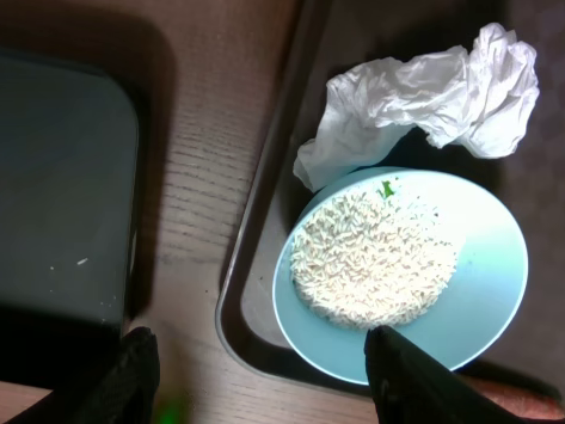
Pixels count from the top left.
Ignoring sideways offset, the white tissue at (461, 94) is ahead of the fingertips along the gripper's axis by 94 mm.
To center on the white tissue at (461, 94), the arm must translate right.
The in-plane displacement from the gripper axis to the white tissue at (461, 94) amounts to 85 mm to the right and 45 mm up.
